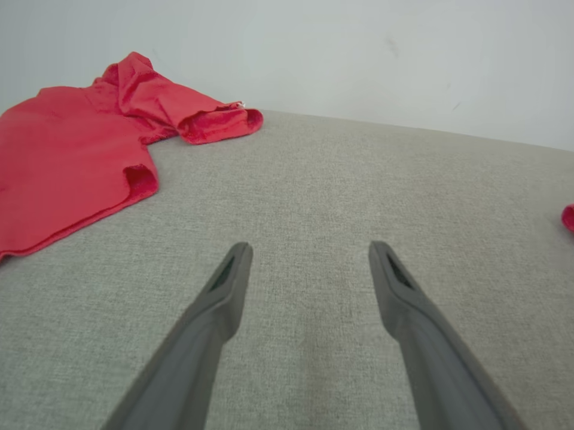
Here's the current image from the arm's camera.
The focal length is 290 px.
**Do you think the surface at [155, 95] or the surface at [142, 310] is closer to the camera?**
The surface at [142, 310].

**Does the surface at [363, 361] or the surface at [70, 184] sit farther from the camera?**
The surface at [70, 184].

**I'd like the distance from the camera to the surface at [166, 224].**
Roughly 0.211 m.

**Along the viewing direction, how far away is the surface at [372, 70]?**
Roughly 0.558 m.

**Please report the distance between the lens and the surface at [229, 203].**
Roughly 0.230 m.

